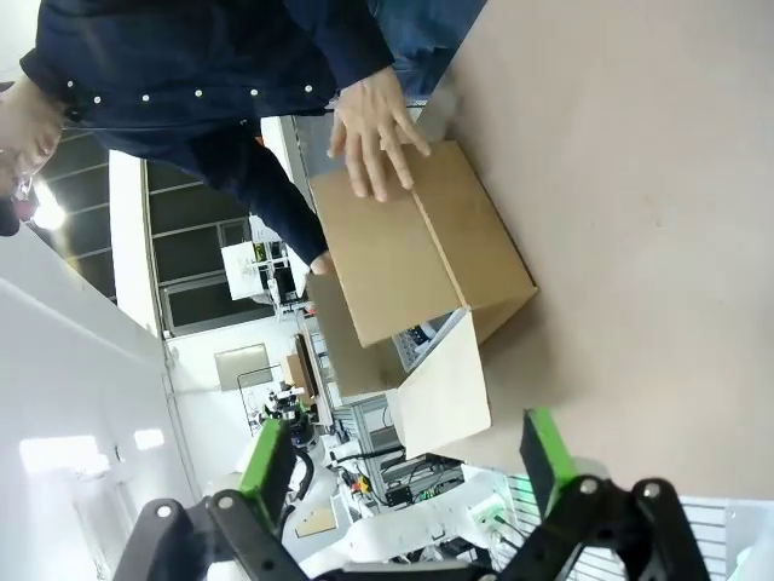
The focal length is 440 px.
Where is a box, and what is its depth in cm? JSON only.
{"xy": [428, 254], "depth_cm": 50.5}
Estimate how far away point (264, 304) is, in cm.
489.3
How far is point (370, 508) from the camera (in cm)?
222.2
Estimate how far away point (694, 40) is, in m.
0.235
